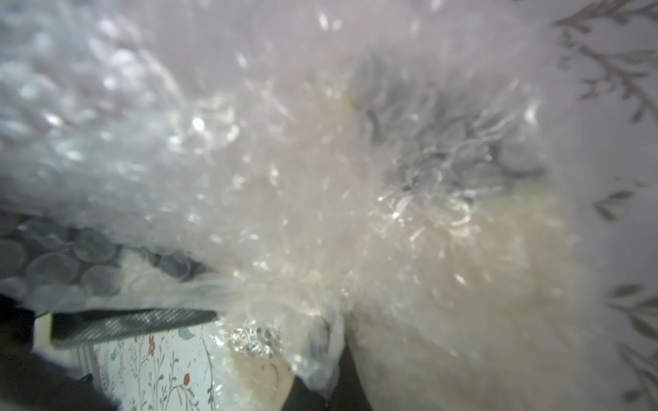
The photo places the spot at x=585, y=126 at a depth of 6.7 cm.
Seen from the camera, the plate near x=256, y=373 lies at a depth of 13.8 cm.
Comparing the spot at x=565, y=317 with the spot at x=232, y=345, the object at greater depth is the spot at x=232, y=345.
